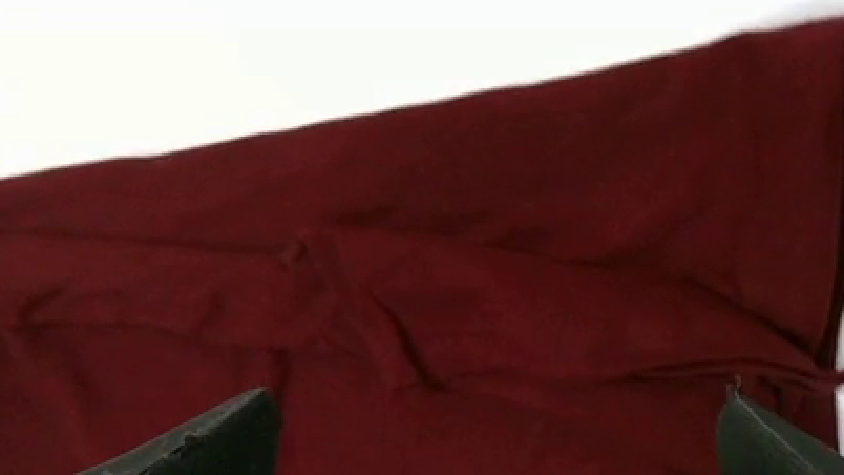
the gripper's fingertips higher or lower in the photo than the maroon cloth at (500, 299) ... lower
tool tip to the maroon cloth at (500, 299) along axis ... 0.11 m
